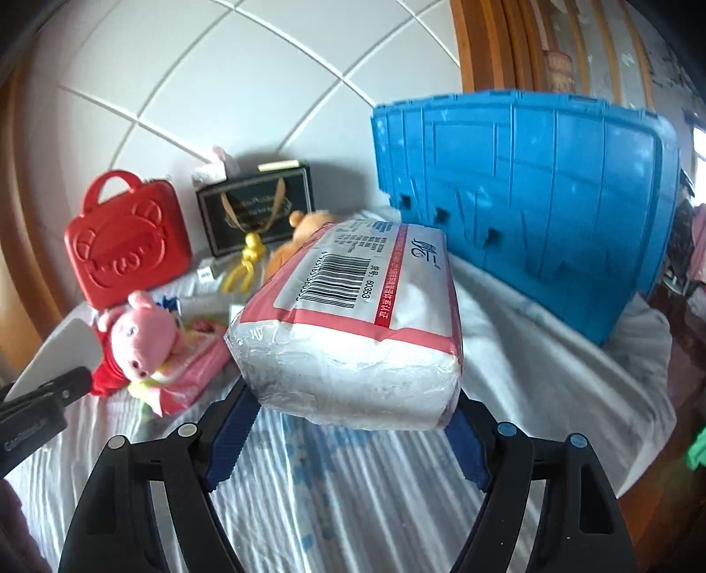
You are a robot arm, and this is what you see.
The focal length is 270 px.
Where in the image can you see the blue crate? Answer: (530, 194)
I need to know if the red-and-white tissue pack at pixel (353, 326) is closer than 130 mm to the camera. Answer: yes
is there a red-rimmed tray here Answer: no
